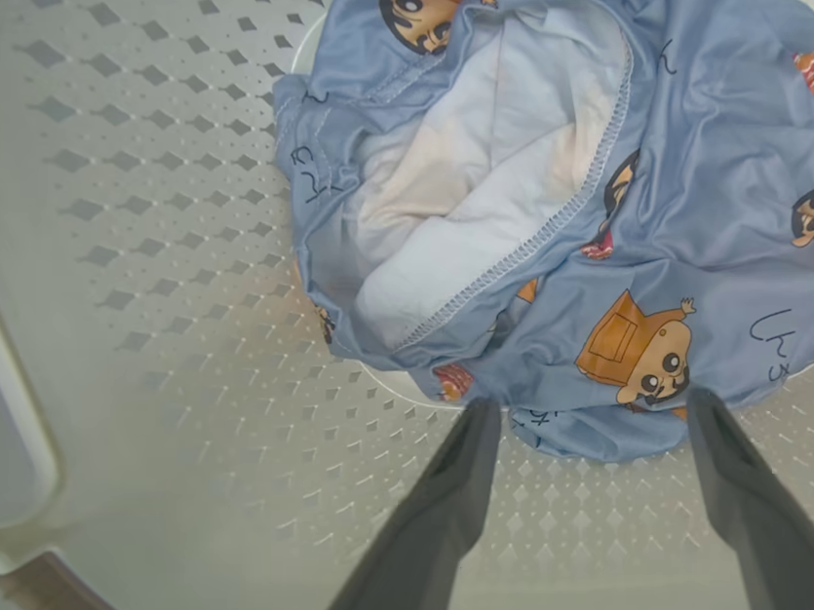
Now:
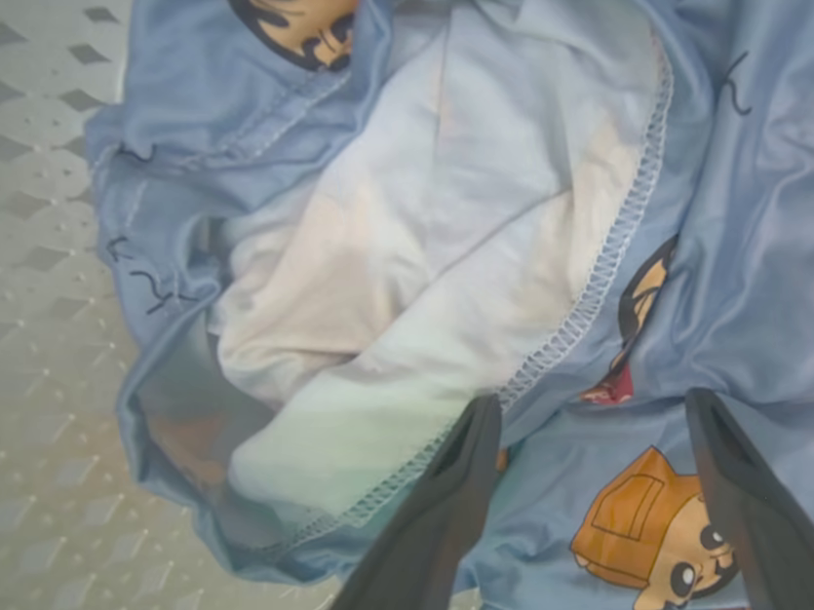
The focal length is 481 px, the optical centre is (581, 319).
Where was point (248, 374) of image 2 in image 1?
[376, 233]
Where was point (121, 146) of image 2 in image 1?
[306, 93]
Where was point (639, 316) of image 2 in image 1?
[617, 199]
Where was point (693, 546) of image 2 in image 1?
[657, 367]
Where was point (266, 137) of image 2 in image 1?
[394, 91]
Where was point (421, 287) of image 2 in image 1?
[486, 174]
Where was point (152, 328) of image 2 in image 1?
[308, 213]
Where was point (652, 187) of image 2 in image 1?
[623, 120]
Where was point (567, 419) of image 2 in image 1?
[572, 264]
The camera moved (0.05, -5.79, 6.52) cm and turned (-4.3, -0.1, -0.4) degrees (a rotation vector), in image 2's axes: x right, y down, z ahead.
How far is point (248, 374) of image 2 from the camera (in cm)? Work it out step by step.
In image 1: (376, 233)
Lens distortion: small
Without the rotation = (376, 233) rotated by (4.3, 0.1, 0.4) degrees = (374, 194)
Parallax in y = 194 - 374 = -180 px
Pixels from centre = 194 - 319 = -125 px
Depth = (focal length · move down - pixels from centre · move ahead) / parallax = (481 · (-5.79) - (-125) · 6.52) / (-180) = (-2784.99 - (-815)) / (-180) = -1969.99 / (-180) = 10.9 cm
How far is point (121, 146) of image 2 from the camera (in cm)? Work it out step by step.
In image 1: (306, 93)
Lens distortion: too large to triangulate
Depth ≈ 10.2 cm
